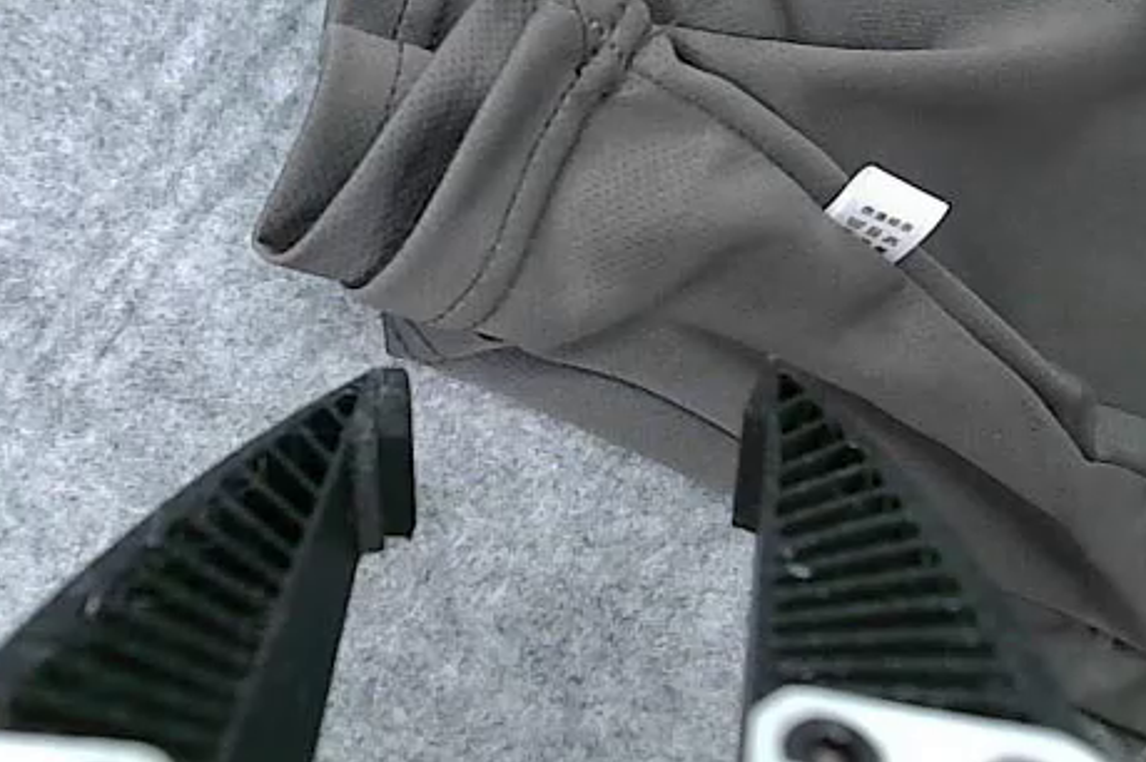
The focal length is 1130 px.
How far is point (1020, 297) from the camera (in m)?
0.197
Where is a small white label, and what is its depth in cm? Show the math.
Pixel: (883, 217)
Edges: (865, 240), (907, 181)
Apparent size = sqrt((907 - 865)^2 + (240 - 181)^2) = 72 px
Physical size: about 1.1 cm
Depth = focal length * physical size / apparent size = 1130 * 1.1 / 72 = 17.3 cm
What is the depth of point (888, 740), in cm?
7.2
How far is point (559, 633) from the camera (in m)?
0.232
